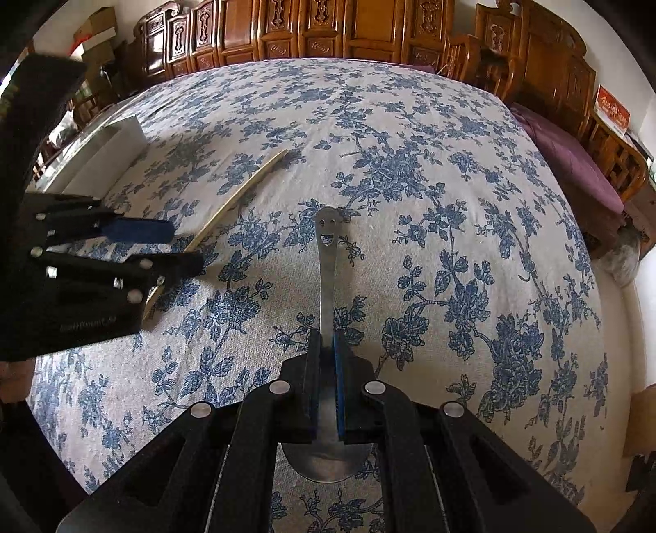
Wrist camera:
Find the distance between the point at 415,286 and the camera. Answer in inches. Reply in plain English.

The camera is separated from the point at 415,286 by 5.6 in.

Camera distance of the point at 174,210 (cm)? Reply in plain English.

In this image, the depth of the point at 174,210 is roughly 18.2 cm.

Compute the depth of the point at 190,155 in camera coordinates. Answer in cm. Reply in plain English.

The camera sees the point at 190,155 at a depth of 22.4 cm.

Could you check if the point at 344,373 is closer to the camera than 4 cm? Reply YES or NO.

NO

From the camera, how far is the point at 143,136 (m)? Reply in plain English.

Relative to the camera, the point at 143,136 sits at a depth of 0.239 m.

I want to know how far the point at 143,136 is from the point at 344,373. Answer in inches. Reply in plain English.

A string stretched from the point at 143,136 to the point at 344,373 would measure 14.8 in.

